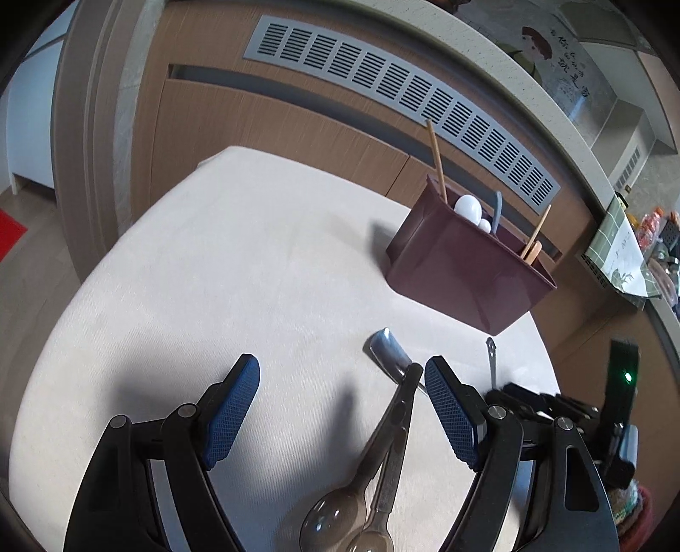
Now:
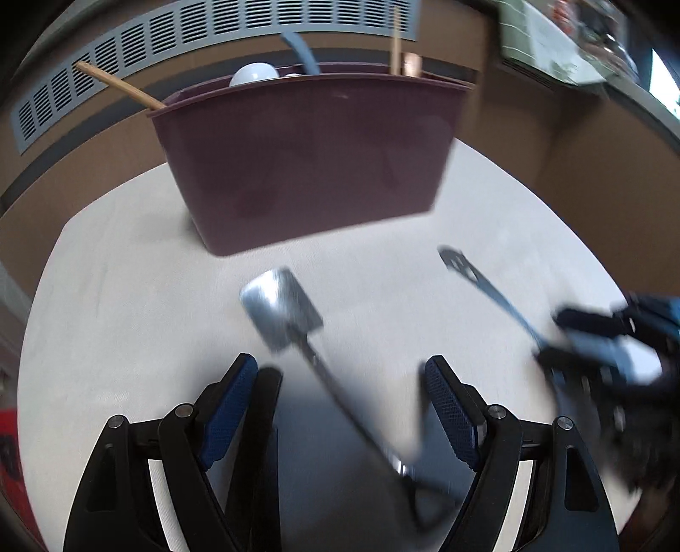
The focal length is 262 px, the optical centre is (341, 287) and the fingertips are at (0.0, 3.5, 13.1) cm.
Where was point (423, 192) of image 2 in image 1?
[495, 330]
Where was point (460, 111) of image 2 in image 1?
[542, 298]
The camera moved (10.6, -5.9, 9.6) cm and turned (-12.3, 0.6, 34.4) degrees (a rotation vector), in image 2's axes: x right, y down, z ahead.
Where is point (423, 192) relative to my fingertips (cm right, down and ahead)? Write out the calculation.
Match in image 1: (495, 330)
Lens distortion: too large to triangulate
Depth by eye: about 17.1 cm
Right of the camera: about 5.8 cm
Down from the camera: about -6.7 cm
From the fingertips = (right, down, depth) - fingertips = (5.8, -6.7, 17.1) - (0.0, 3.5, 13.1) = (5.8, -10.2, 4.0) cm
Between the fingers? no
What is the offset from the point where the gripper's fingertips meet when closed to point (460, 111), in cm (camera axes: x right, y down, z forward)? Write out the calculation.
Match in image 1: (542, 298)
Lens distortion: too large to triangulate
Depth by eye: about 12.3 cm
Right of the camera: about 7.4 cm
Down from the camera: about -10.9 cm
From the fingertips = (right, down, depth) - fingertips = (7.4, -10.9, 12.3) - (0.0, 3.5, 13.1) = (7.4, -14.4, -0.8) cm
Between the fingers? no
